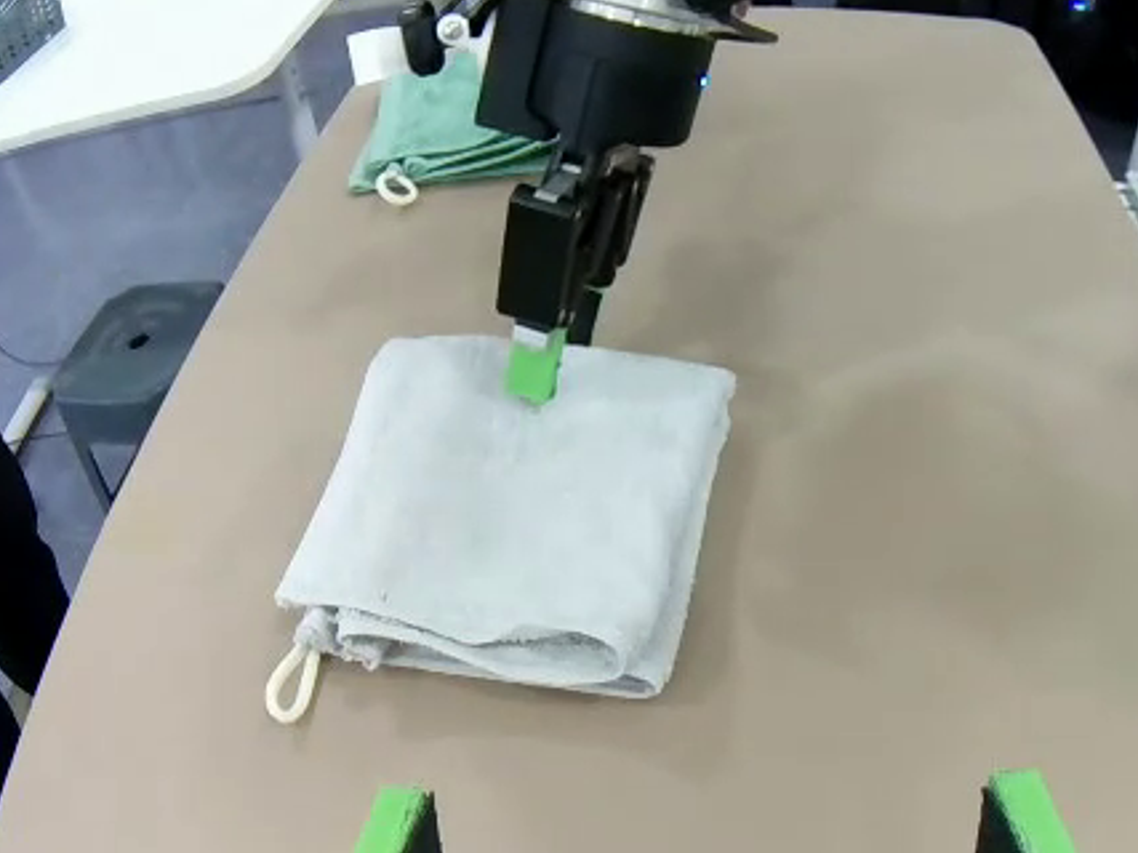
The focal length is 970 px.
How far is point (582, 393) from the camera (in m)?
0.455
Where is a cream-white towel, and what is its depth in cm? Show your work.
Pixel: (502, 537)
Edges: (312, 520), (694, 563)
Size in pixels = √((694 − 312)² + (563 − 520)²) = 384 px
Real size ≈ 17.3 cm
Depth = focal length × real size / size in pixels = 970 × 17.3 / 384 = 43.7 cm
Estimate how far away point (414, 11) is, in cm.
36.6
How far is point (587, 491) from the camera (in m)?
0.423
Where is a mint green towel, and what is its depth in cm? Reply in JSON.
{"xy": [430, 137], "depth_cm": 62.8}
